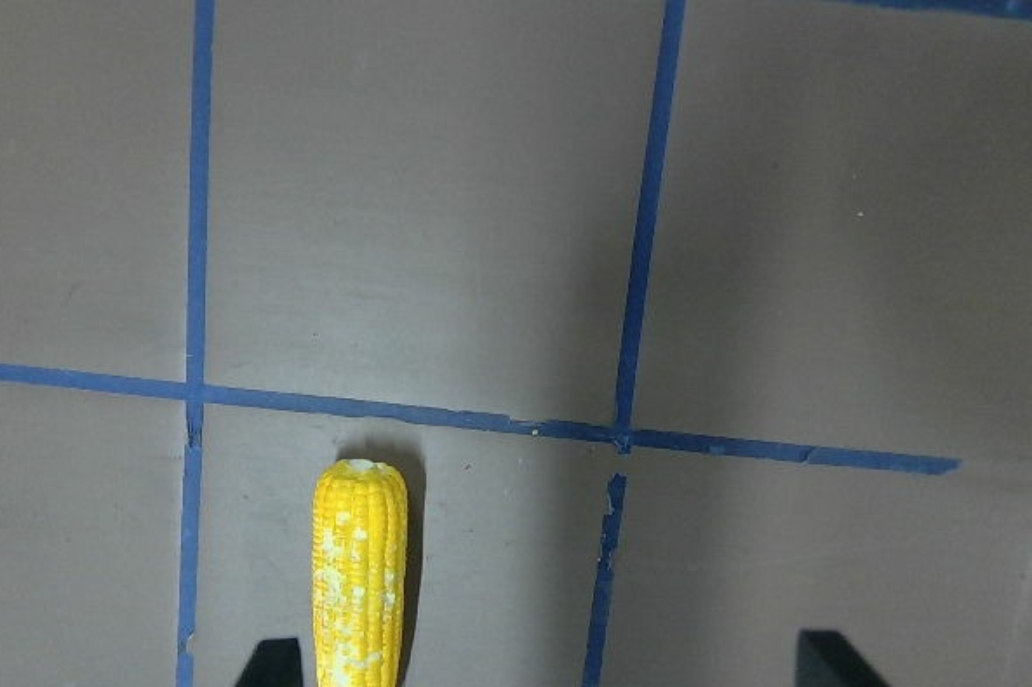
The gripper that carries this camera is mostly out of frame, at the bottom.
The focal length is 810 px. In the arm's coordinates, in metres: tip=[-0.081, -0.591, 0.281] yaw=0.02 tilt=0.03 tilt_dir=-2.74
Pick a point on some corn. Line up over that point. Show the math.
Corn: pixel (361, 510)
Going straight down, the gripper lands at: (523, 403)
Error right in the picture ~ -0.084 m
Error up in the picture ~ -0.045 m
Picture right, in the arm's axes = (cos(yaw), sin(yaw)) = (cos(0.02), sin(0.02)) = (1.000, 0.020)
Picture up, in the arm's axes = (-sin(yaw), cos(yaw)) = (-0.020, 1.000)
Move = error right * picture right + error up * picture up = -0.084 * (1.000, 0.020) + (-0.045) * (-0.020, 1.000) = (-0.083, -0.047) m
Target = tip + move = (-0.081, -0.591) + (-0.083, -0.047) = (-0.164, -0.638) m
Length of the move = sqrt((-0.083)**2 + (-0.047)**2) = 0.095 m
Lined up already (within 0.02 m)? 0.095 >= 0.02, so no
